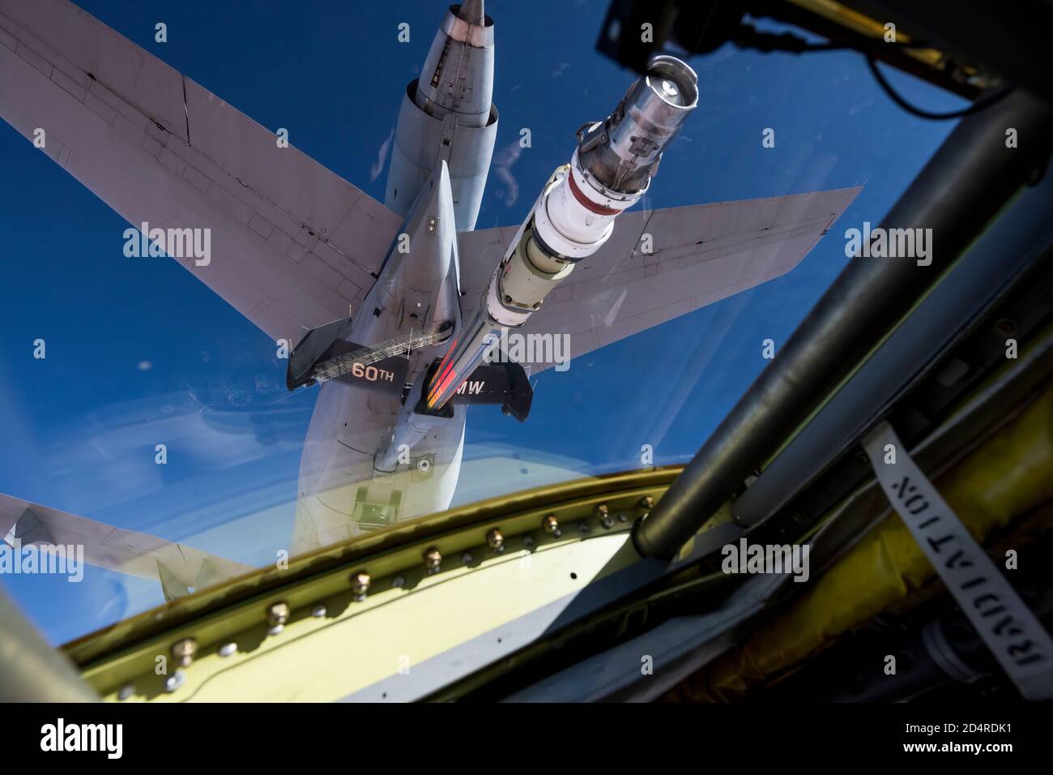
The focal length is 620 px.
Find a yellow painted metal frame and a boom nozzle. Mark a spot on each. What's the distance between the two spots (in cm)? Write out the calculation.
Yellow painted metal frame: pixel (386, 606), depth ≈ 88.0 cm
Boom nozzle: pixel (573, 212), depth ≈ 132.0 cm
Gap across the image ≈ 74.3 cm
Depth gap = 132.0 − 88.0 = 44.0 cm
Straight-line distance = √(gap across the image² + depth gap²) = √(74.3² + 44.0²) = 86.4 cm
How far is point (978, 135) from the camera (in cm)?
69.9
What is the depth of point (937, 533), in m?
0.737
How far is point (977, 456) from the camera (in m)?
0.770
